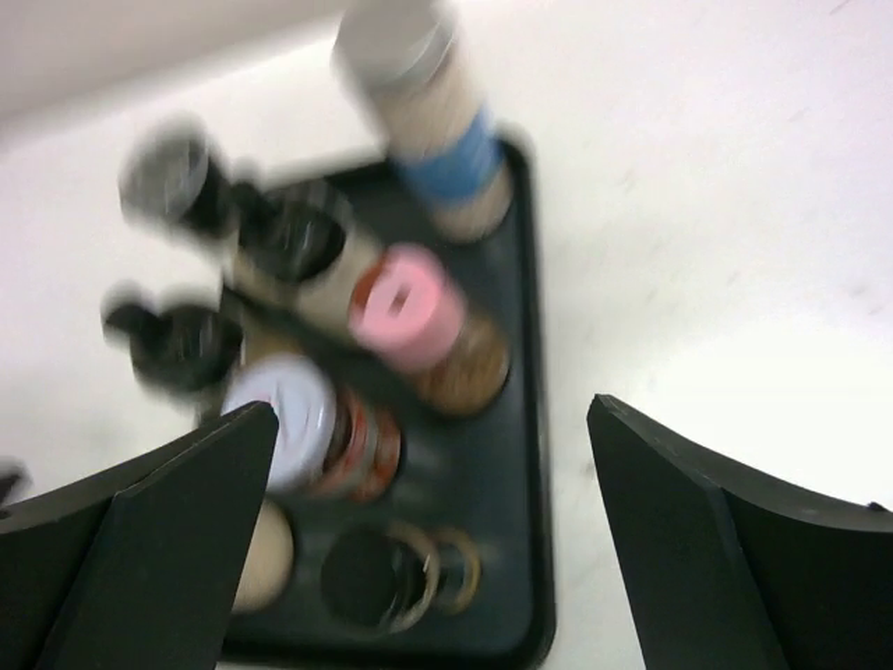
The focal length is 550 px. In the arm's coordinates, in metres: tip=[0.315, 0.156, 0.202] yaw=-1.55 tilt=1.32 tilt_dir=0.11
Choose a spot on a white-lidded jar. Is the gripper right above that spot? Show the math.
White-lidded jar: pixel (398, 49)
Spot straight below the gripper: (550, 498)
Gap right in the picture ~ -0.027 m
Gap up in the picture ~ 0.188 m
Picture right, in the arm's axes = (cos(yaw), sin(yaw)) = (cos(-1.55), sin(-1.55)) = (0.021, -1.000)
Picture up, in the arm's axes = (-sin(yaw), cos(yaw)) = (1.000, 0.021)
Move = gap right * picture right + gap up * picture up = -0.027 * (0.021, -1.000) + 0.188 * (1.000, 0.021) = (0.187, 0.031) m
New position = tip + move = (0.315, 0.156) + (0.187, 0.031) = (0.502, 0.187) m
Distance to move = sqrt(0.187**2 + 0.031**2) = 0.190 m
Lined up (within 0.02 m)? 0.190 >= 0.02, so no
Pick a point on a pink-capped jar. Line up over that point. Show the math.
Pink-capped jar: pixel (413, 317)
Spot straight below the gripper: (550, 498)
Gap right in the picture ~ -0.038 m
Gap up in the picture ~ 0.070 m
Picture right, in the arm's axes = (cos(yaw), sin(yaw)) = (cos(-1.55), sin(-1.55)) = (0.021, -1.000)
Picture up, in the arm's axes = (-sin(yaw), cos(yaw)) = (1.000, 0.021)
Move = gap right * picture right + gap up * picture up = -0.038 * (0.021, -1.000) + 0.070 * (1.000, 0.021) = (0.069, 0.039) m
New position = tip + move = (0.315, 0.156) + (0.069, 0.039) = (0.384, 0.195) m
Distance to move = sqrt(0.069**2 + 0.039**2) = 0.079 m
Lined up before moving (within 0.02 m)? 0.079 >= 0.02, so no
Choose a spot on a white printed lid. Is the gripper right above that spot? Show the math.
White printed lid: pixel (286, 380)
Spot straight below the gripper: (550, 498)
Gap right in the picture ~ -0.112 m
Gap up in the picture ~ 0.053 m
Picture right, in the arm's axes = (cos(yaw), sin(yaw)) = (cos(-1.55), sin(-1.55)) = (0.021, -1.000)
Picture up, in the arm's axes = (-sin(yaw), cos(yaw)) = (1.000, 0.021)
Move = gap right * picture right + gap up * picture up = -0.112 * (0.021, -1.000) + 0.053 * (1.000, 0.021) = (0.051, 0.113) m
New position = tip + move = (0.315, 0.156) + (0.051, 0.113) = (0.366, 0.269) m
Distance to move = sqrt(0.051**2 + 0.113**2) = 0.124 m
Lined up (within 0.02 m)? 0.124 >= 0.02, so no
